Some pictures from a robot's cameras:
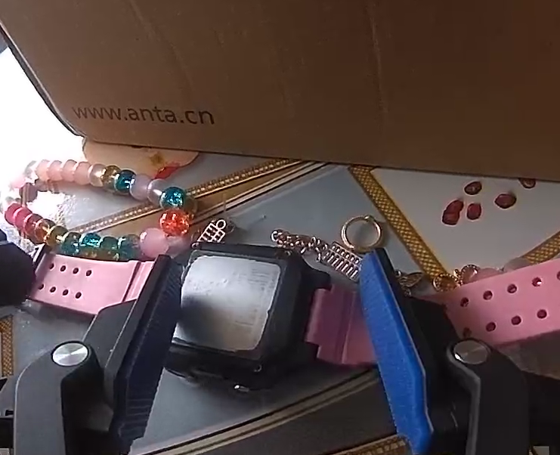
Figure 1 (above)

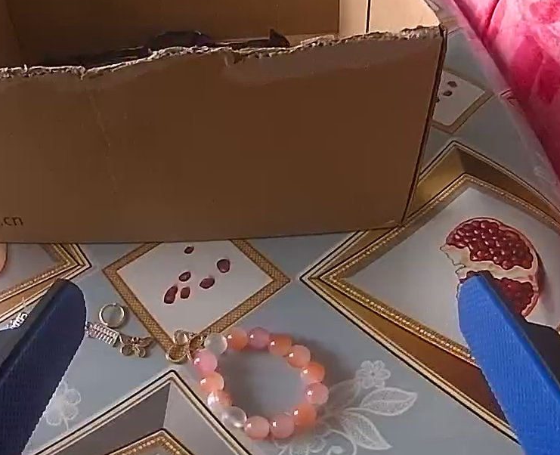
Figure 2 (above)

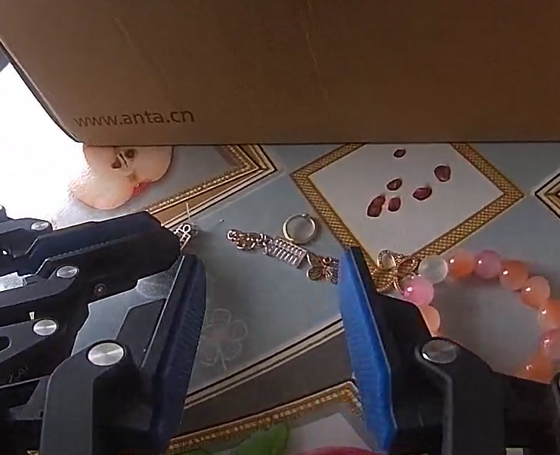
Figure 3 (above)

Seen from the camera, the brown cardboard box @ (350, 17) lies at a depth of 5.5 in.
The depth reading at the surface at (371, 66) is 6.1 in.
